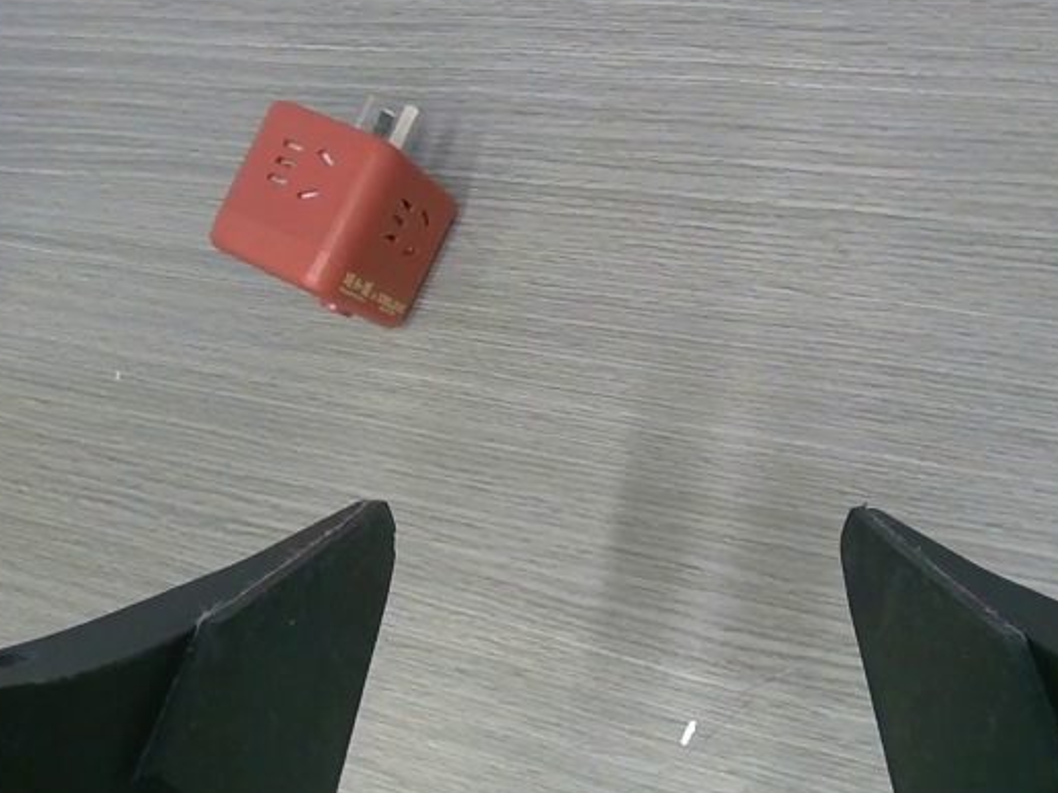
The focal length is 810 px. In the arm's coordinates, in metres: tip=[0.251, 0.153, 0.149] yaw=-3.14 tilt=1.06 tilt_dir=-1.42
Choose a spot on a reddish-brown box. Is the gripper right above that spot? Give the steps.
Reddish-brown box: at (331, 212)
Going straight down, the gripper lands at: (721, 542)
Error right in the picture ≈ -0.120 m
Error up in the picture ≈ 0.107 m
Picture right, in the arm's axes = (cos(yaw), sin(yaw)) = (cos(-3.14), sin(-3.14)) = (-1.000, -0.002)
Picture up, in the arm's axes = (-sin(yaw), cos(yaw)) = (0.002, -1.000)
Move = error right · picture right + error up · picture up = -0.120 · (-1.000, -0.002) + 0.107 · (0.002, -1.000) = (0.120, -0.107) m
New position = tip + move = (0.251, 0.153) + (0.120, -0.107) = (0.371, 0.046) m
Distance to move = √(0.120² + (-0.107)²) = 0.161 m
Lined up (within 0.02 m)? 0.161 ≥ 0.02, so no
